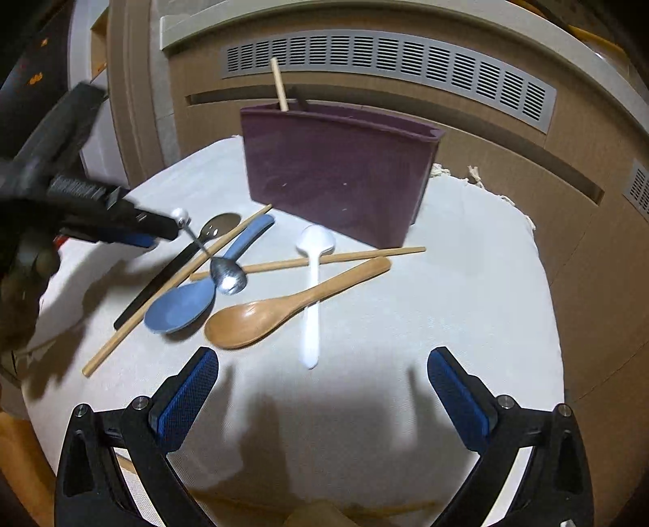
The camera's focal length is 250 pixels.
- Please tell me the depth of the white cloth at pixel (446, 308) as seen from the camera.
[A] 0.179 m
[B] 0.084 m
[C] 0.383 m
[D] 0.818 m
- A
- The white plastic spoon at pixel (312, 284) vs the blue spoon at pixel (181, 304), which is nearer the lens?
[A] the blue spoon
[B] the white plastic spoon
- A
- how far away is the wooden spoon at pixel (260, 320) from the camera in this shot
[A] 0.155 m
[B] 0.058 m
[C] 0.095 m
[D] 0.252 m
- A
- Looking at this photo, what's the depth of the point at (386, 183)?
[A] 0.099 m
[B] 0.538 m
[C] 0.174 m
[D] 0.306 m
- C
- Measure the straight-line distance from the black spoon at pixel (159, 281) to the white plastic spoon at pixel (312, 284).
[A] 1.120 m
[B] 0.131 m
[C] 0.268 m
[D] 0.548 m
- B
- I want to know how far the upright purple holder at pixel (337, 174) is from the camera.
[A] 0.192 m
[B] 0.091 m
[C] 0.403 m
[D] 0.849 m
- A
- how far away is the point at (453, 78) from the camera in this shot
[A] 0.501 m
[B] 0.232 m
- B
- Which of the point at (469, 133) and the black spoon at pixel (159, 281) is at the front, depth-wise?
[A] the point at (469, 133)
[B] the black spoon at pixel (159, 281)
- B
